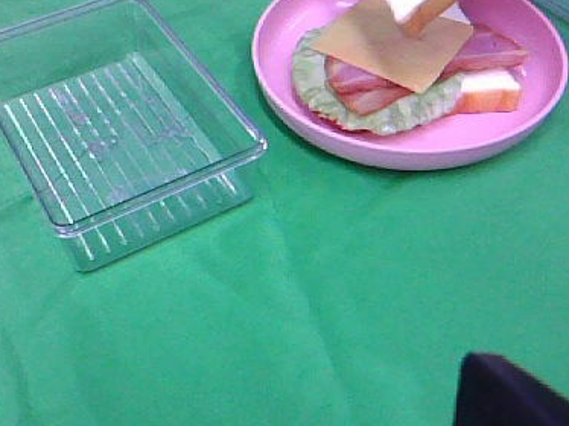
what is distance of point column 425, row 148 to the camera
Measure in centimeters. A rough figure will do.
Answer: Depth: 50 cm.
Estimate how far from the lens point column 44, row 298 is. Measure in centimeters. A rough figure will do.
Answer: Roughly 42 cm from the viewpoint.
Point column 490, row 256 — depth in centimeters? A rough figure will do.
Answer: I'd estimate 45 cm.
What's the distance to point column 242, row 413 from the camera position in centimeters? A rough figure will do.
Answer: It's roughly 38 cm from the lens.
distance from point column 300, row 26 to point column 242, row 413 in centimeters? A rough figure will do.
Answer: I get 31 cm.
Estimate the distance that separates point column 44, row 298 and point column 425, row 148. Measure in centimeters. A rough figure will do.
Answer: Just about 26 cm.
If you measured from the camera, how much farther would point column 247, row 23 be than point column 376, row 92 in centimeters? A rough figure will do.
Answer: I'd say 10 cm.
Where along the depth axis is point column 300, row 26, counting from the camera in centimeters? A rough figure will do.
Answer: Somewhere near 57 cm.
